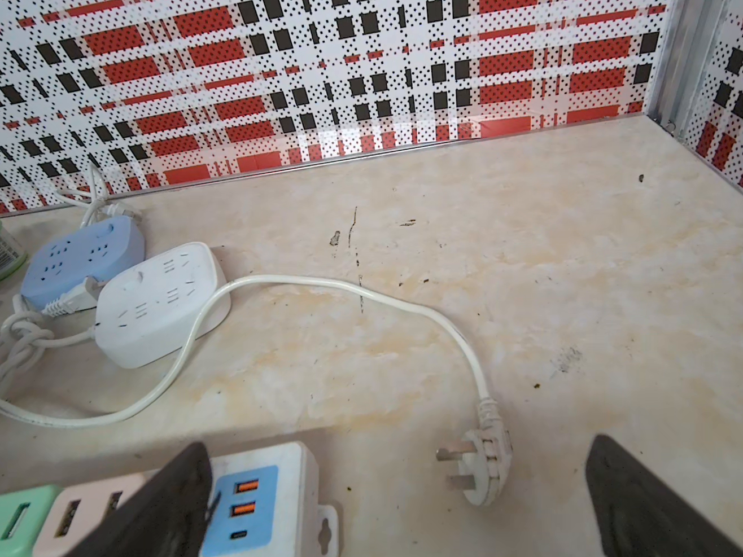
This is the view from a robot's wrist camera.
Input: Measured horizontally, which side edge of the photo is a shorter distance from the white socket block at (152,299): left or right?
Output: left
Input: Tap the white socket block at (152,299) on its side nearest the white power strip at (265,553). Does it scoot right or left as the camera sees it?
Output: left
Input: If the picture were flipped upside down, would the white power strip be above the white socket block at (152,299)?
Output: yes
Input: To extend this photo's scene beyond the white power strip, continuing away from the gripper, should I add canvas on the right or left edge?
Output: left
